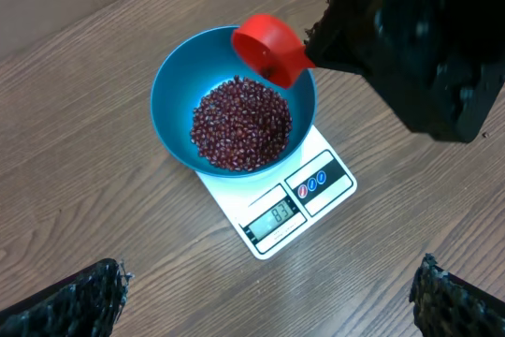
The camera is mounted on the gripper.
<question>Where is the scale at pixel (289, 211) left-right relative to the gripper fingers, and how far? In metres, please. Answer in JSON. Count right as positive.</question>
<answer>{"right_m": 0.021}</answer>
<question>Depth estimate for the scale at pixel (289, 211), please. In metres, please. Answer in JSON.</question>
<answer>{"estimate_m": 0.359}</answer>
